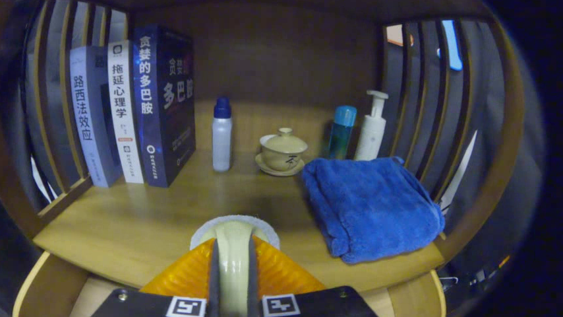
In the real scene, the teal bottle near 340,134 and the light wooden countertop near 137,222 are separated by 349 mm, point to point.
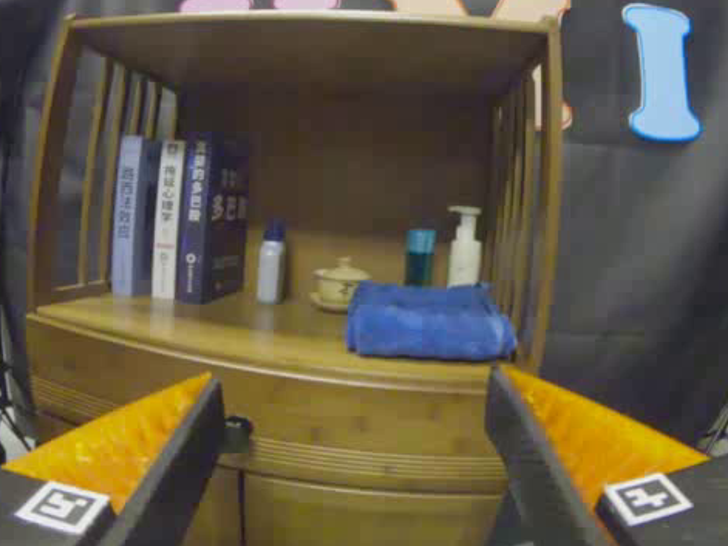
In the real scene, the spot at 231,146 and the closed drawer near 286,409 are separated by 446 mm, point to point.
